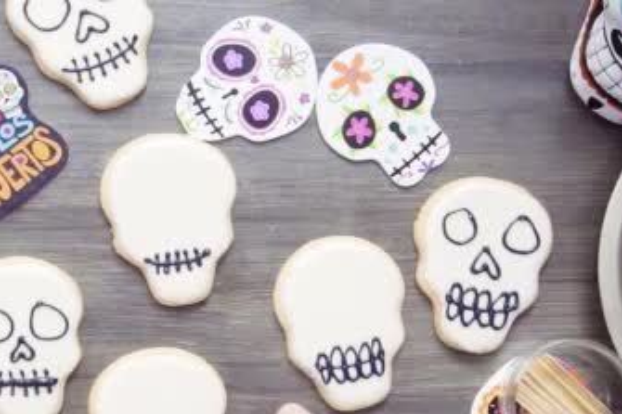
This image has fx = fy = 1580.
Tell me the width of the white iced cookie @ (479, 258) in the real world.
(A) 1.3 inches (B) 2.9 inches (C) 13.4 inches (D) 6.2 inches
B
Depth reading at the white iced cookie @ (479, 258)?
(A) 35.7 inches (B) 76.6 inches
A
